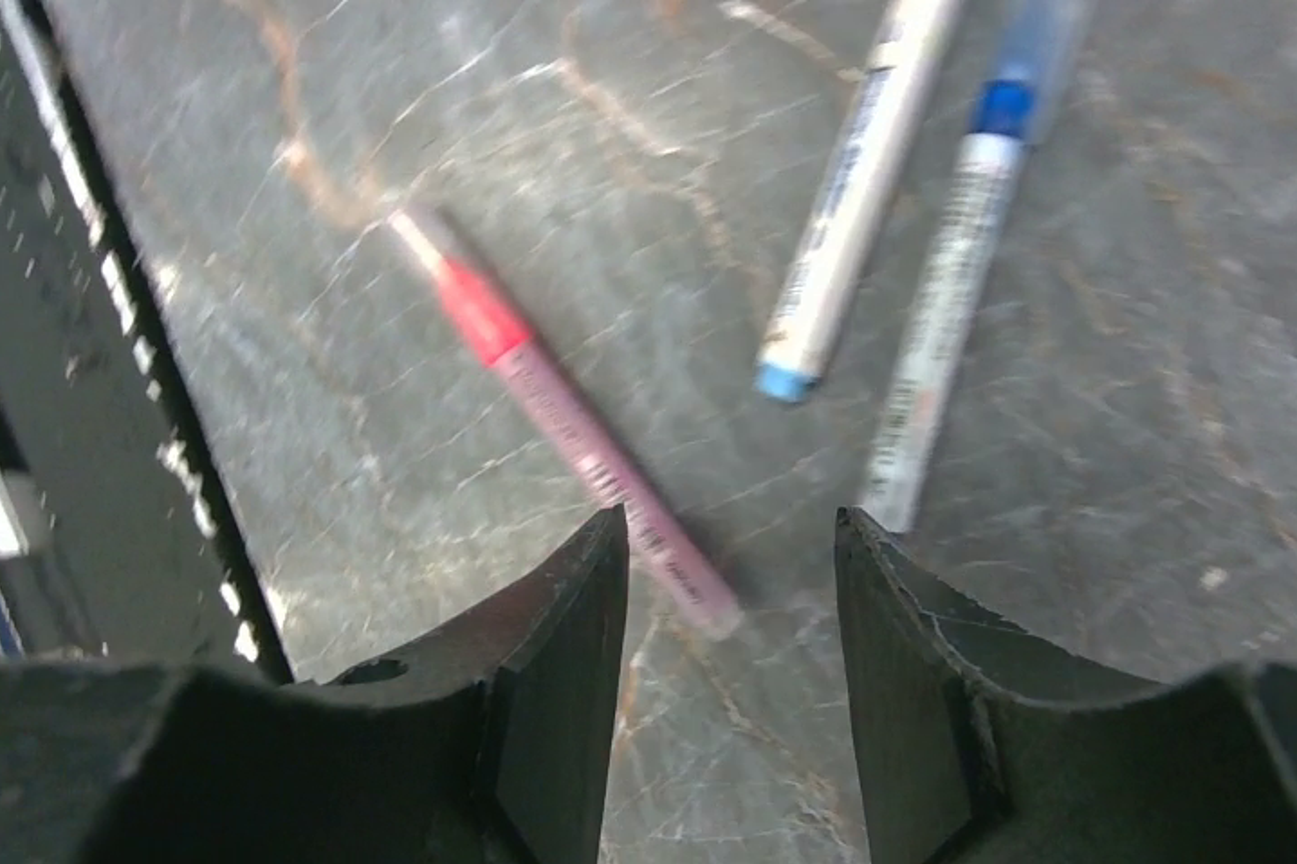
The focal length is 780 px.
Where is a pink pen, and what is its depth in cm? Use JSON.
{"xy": [498, 334], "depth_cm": 17.1}
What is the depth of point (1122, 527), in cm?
18.0
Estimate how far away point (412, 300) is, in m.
0.18
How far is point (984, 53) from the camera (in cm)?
16.7
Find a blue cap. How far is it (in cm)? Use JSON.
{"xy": [780, 383], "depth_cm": 16.9}
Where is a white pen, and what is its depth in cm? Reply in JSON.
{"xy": [843, 257], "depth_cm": 16.7}
